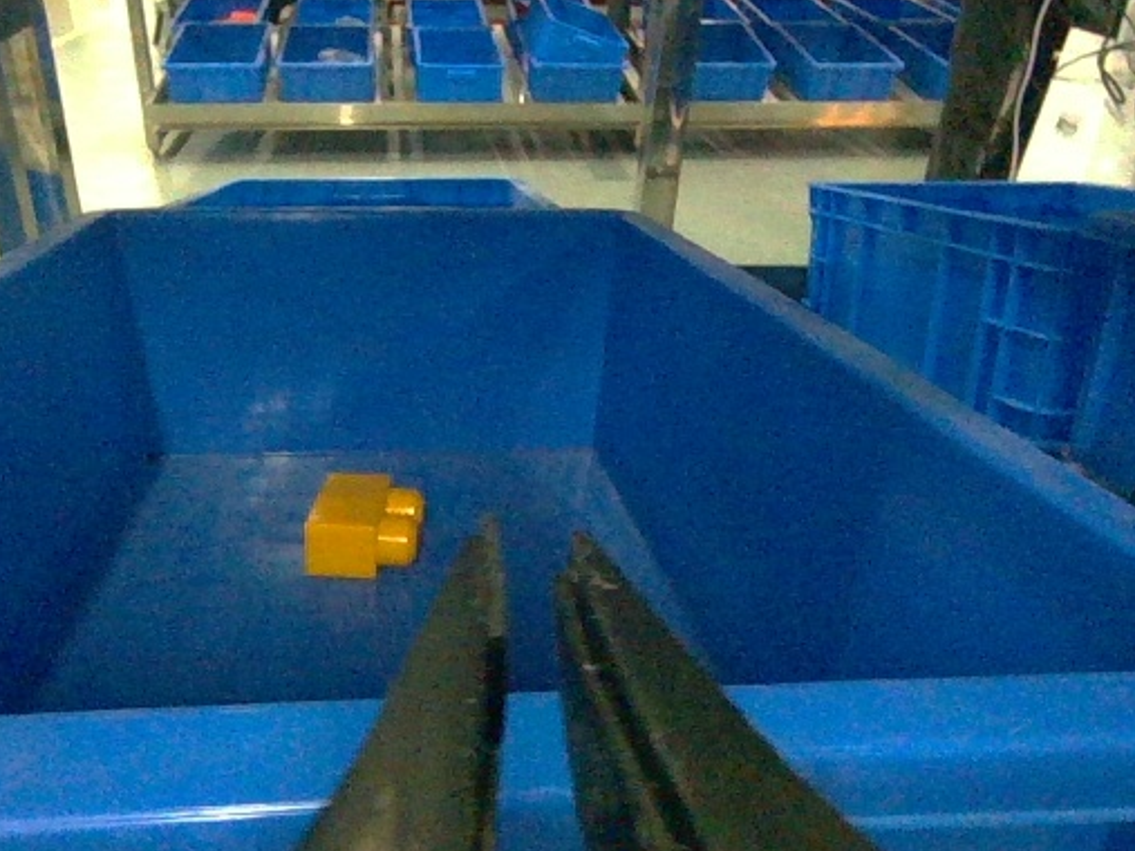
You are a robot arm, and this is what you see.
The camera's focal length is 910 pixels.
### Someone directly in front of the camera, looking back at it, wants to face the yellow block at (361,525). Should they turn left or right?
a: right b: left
a

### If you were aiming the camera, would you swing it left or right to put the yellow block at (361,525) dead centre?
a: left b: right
a

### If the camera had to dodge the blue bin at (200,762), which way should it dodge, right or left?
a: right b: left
a

